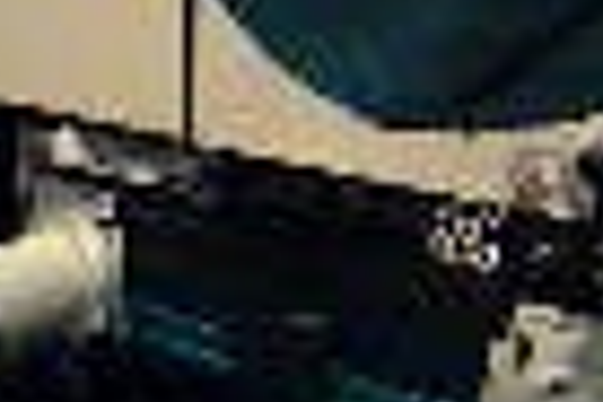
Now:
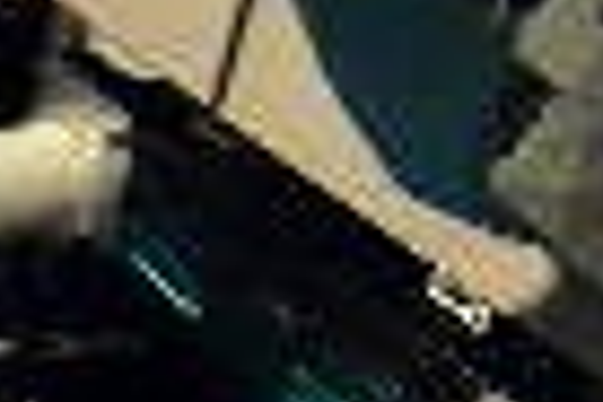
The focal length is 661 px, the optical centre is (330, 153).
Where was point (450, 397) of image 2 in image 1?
[489, 330]
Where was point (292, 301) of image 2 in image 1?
[315, 305]
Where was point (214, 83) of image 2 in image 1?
[179, 123]
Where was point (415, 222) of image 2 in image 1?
[393, 158]
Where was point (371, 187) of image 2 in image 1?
[342, 145]
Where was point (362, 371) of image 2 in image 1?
[400, 347]
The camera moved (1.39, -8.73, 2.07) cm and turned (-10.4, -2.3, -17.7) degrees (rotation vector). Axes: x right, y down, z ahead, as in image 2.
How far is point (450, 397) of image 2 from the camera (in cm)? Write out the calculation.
In image 1: (489, 330)
Lens distortion: too large to triangulate
Depth ≈ 41.1 cm
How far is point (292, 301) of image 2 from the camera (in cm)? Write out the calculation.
In image 1: (315, 305)
Lens distortion: small
With the camera's turn undone = (315, 305) rotated by (10.4, 2.3, 17.7) degrees = (315, 177)
Parallax in y = 177 − 301 = -124 px
Pixels from centre = 177 − 153 = 24 px
Depth = (focal length × move down − pixels from centre × move ahead) / parallax = (661 × (-8.73) − 24 × 2.07) / (-124) = (-5770.53 − 49.68) / (-124) = -5820.21 / (-124) = 46.9 cm
